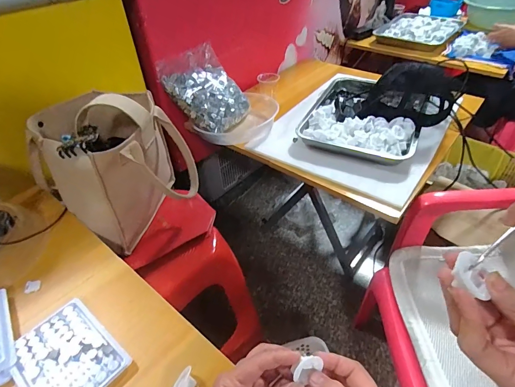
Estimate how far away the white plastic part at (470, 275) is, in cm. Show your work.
Edge pixels: (468, 251), (477, 298)
True size ≈ 3.3 cm
Size in pixels = √((477 - 468)² + (298 - 251)²) = 48 px
Focal length ≈ 330 px
Depth = focal length × true size / size in pixels = 330 × 3.3 / 48 = 22.7 cm
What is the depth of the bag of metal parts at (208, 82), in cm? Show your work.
Edge pixels: (177, 55), (229, 130)
True size ≈ 23.4 cm
Size in pixels = √((229 - 177)² + (130 - 55)²) = 91 px
Depth = focal length × true size / size in pixels = 330 × 23.4 / 91 = 84.9 cm
